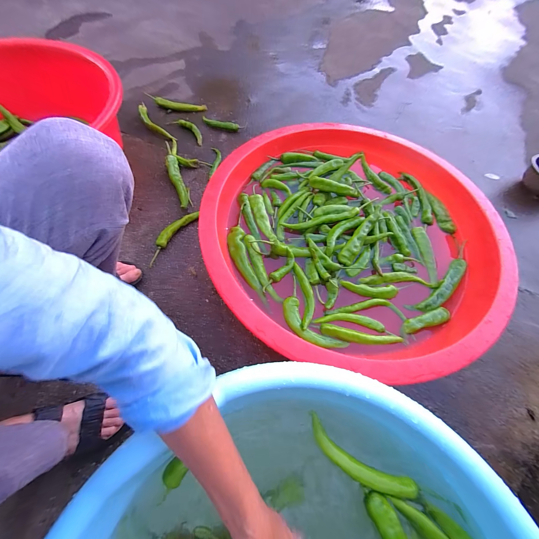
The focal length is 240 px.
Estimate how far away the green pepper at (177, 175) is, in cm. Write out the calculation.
Opposite edges: (166, 144), (188, 207)
True span ≈ 21.3 cm
Span in the image = √((188 − 166)² + (207 − 144)²) = 67 px
Distance from the camera = focal length × true span ÷ span in the image = 240 × 21.3 ÷ 67 = 76.3 cm
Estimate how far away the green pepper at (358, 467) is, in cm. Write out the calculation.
Opposite edges: (311, 423), (418, 496)
True span ≈ 17.9 cm
Span in the image = √((418 − 311)² + (496 − 423)²) = 130 px
Distance from the camera = focal length × true span ÷ span in the image = 240 × 17.9 ÷ 130 = 33.0 cm
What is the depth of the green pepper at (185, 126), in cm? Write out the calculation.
Opposite edges: (169, 122), (201, 146)
True span ≈ 14.9 cm
Span in the image = √((201 − 169)² + (146 − 122)²) = 40 px
Distance from the camera = focal length × true span ÷ span in the image = 240 × 14.9 ÷ 40 = 89.4 cm
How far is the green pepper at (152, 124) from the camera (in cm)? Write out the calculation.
Opposite edges: (139, 103), (173, 140)
True span ≈ 18.1 cm
Span in the image = √((173 − 139)² + (140 − 103)²) = 50 px
Distance from the camera = focal length × true span ÷ span in the image = 240 × 18.1 ÷ 50 = 86.9 cm
